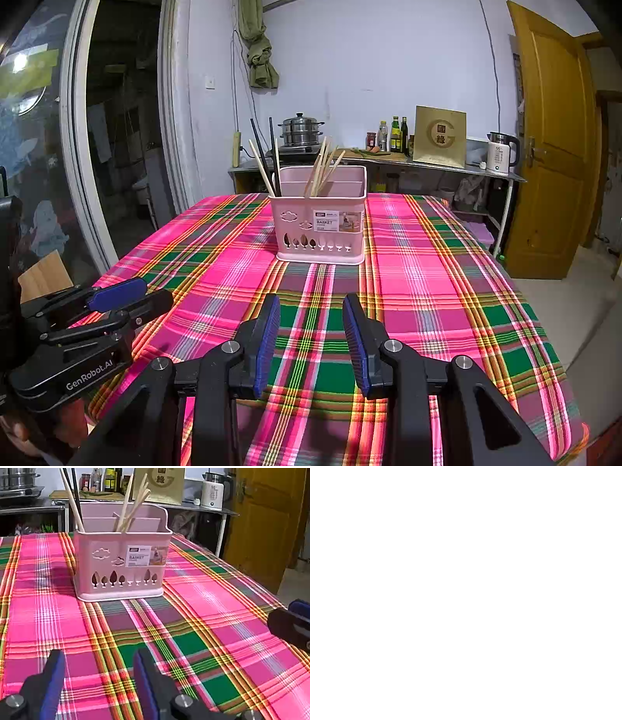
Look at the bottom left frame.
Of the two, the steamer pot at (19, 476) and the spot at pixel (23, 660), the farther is the steamer pot at (19, 476).
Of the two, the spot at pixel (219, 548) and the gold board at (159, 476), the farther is the spot at pixel (219, 548).
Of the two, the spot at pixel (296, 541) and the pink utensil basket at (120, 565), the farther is the spot at pixel (296, 541).
